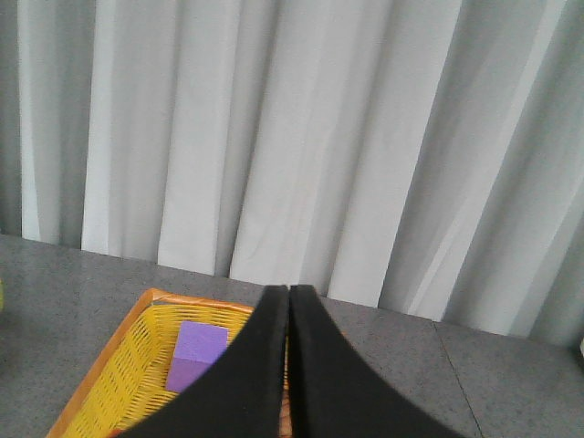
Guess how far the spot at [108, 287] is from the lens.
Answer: ~72.4 centimeters
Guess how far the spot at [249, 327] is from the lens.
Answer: ~8.9 centimeters
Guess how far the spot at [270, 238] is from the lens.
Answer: ~78.1 centimeters
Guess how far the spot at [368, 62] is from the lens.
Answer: ~69.4 centimeters
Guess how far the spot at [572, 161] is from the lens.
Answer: ~69.7 centimeters
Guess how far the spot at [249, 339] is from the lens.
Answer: ~8.4 centimeters
